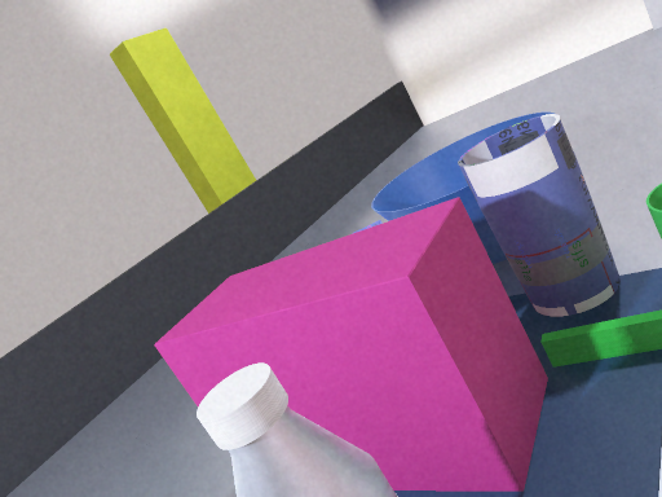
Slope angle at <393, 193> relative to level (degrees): 64
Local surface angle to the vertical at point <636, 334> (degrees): 0
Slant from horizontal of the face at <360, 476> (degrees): 66
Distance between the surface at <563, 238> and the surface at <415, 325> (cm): 19.6
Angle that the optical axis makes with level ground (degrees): 15
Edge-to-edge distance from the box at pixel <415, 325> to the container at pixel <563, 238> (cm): 7.5
